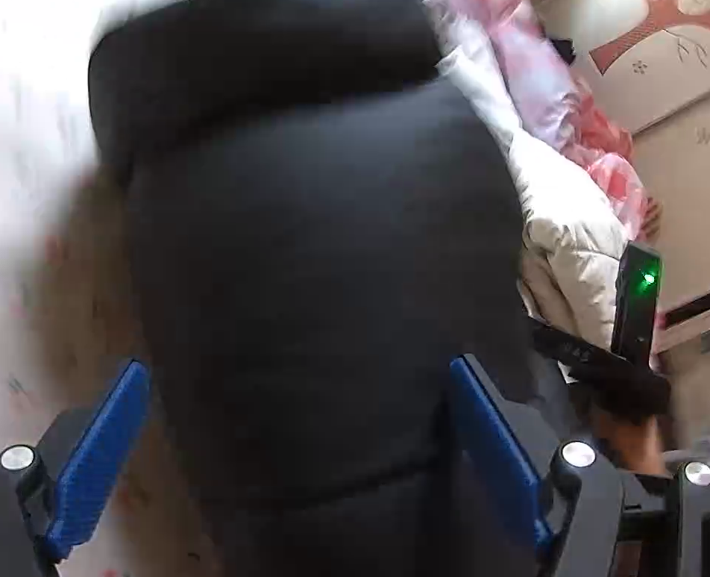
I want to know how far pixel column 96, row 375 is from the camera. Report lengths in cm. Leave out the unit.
18.7
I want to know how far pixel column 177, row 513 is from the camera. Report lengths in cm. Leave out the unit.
19.2
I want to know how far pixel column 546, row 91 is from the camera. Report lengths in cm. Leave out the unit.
81.2
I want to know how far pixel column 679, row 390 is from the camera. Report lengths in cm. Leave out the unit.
113.5
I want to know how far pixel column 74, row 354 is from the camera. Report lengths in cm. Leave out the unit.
18.1
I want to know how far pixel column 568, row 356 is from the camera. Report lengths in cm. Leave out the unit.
30.1
